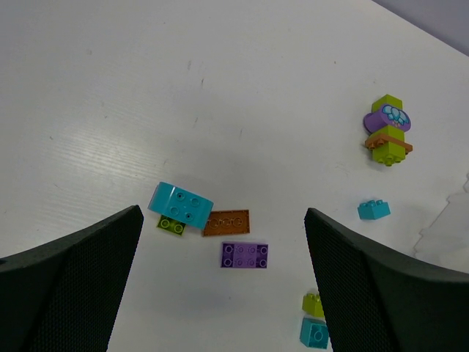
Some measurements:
Question: To the gripper's fingertips, which is closer: the small lime brick at (388, 99) or the purple brick at (238, 254)?
Answer: purple brick

Question: In the image, is the small lime brick at (388, 99) down or up with respect to the orange plate at (227, 221)?
Answer: up

Question: Taking the orange plate at (227, 221) as the fixed target, in which direction, right or left, must the small lime brick at (388, 99) travel within the frame?
Answer: left

